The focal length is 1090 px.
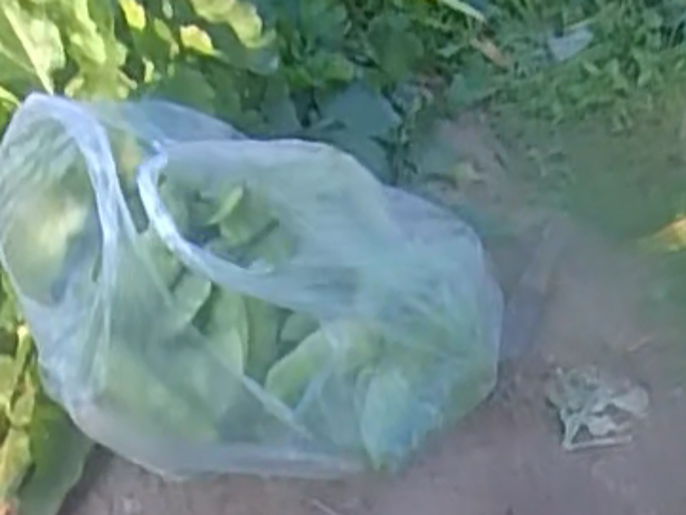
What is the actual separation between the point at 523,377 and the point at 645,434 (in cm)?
10.1

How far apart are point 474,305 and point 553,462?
121 mm

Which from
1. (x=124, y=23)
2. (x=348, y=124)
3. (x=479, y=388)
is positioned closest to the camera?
(x=479, y=388)

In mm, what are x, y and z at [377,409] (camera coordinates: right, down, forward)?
(23, 100, 715)

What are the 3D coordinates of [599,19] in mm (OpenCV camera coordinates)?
(335, -310, 1414)

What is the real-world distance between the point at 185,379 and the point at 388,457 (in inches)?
5.51

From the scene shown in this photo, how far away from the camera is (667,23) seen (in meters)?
1.321

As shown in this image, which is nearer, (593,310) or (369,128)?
(593,310)

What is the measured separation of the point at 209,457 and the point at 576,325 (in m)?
0.313

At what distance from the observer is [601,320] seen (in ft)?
2.848

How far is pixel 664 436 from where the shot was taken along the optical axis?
0.751 meters

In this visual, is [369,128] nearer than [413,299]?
No

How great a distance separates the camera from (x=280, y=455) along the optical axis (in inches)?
27.87

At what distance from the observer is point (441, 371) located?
726mm

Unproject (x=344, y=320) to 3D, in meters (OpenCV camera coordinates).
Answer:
(0.002, 0.040, 0.689)

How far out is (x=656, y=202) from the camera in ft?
3.520

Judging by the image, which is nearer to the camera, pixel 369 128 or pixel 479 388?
pixel 479 388

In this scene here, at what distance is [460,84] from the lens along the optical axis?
1.331 metres

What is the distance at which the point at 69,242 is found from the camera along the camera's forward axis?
2.542ft

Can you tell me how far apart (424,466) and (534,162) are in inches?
20.76

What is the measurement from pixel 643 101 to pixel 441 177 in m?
0.313

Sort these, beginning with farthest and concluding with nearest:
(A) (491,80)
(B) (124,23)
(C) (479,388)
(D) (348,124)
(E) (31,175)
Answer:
(A) (491,80) > (D) (348,124) > (B) (124,23) > (C) (479,388) > (E) (31,175)

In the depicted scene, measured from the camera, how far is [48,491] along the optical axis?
32.51 inches
